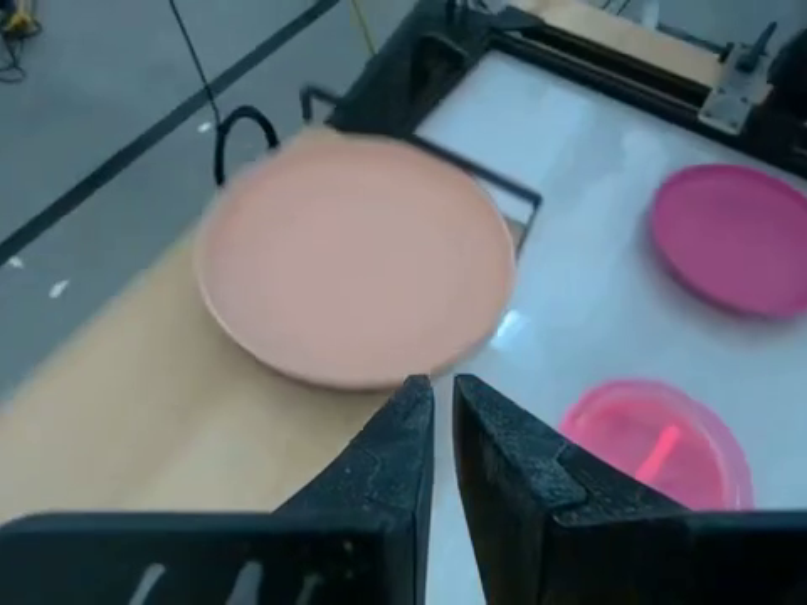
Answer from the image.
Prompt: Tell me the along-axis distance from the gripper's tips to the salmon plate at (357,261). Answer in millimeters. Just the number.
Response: 270

